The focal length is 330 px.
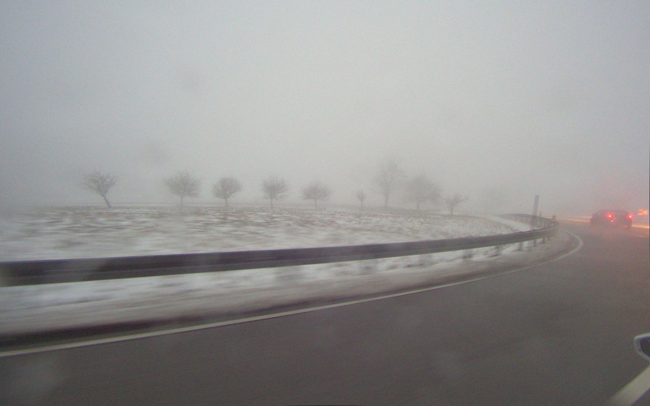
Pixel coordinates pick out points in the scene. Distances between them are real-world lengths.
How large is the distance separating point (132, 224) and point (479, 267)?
626 inches

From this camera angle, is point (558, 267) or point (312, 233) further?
point (312, 233)

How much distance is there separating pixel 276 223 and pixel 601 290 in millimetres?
16262

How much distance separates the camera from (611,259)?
34.8 feet

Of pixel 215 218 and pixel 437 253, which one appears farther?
pixel 215 218

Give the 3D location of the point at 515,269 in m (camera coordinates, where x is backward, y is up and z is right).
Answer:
(-8.61, -1.60, 4.85)

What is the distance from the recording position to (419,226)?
79.9ft

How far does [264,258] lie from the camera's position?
19.1ft

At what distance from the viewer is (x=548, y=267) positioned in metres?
8.94

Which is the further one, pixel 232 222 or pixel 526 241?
pixel 232 222

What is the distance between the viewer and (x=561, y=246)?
13462 mm

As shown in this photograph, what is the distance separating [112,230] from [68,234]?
2358mm

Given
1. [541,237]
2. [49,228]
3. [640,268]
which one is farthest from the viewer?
[541,237]

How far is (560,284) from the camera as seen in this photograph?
23.0ft

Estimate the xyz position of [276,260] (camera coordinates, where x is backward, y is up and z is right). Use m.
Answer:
(-5.91, -0.94, -0.90)

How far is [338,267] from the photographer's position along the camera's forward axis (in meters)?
10.0

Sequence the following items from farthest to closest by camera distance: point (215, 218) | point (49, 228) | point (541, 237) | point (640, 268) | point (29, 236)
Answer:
point (215, 218) > point (541, 237) > point (49, 228) > point (29, 236) > point (640, 268)

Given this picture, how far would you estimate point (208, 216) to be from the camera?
22.7 meters

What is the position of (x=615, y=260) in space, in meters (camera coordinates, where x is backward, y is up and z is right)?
(-10.43, -1.64, 9.00)

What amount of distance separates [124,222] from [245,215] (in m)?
8.71

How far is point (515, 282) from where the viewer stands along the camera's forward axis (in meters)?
7.12

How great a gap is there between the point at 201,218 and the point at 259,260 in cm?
1786

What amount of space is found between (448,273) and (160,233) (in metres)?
11.2
